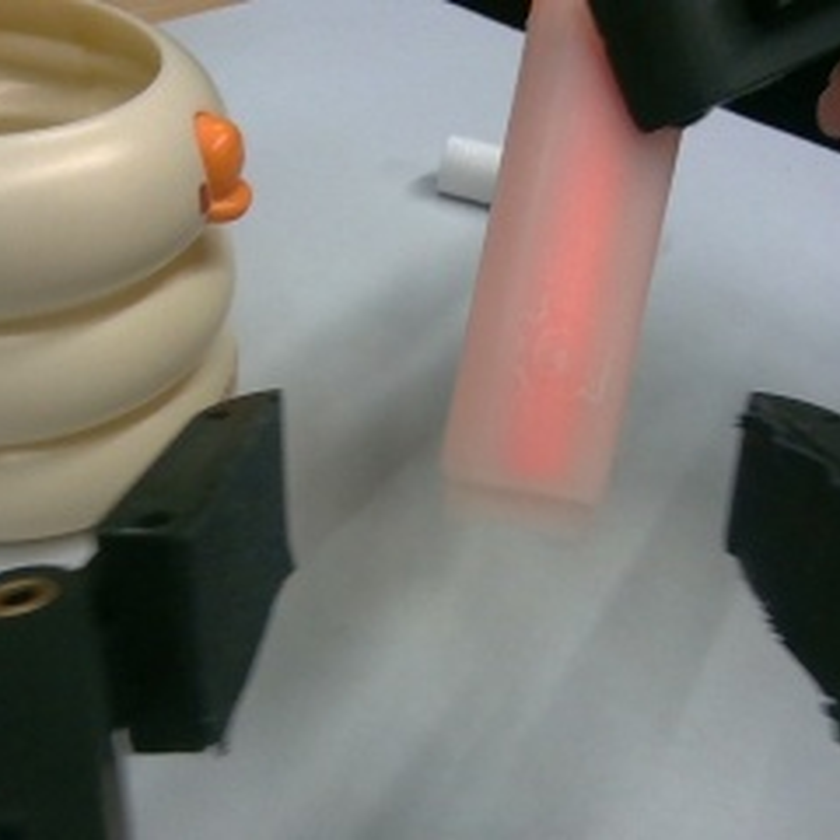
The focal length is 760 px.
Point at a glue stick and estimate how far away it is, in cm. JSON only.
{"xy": [586, 169], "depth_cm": 11.1}
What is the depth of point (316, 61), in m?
0.42
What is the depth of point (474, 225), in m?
0.33
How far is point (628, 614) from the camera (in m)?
0.20
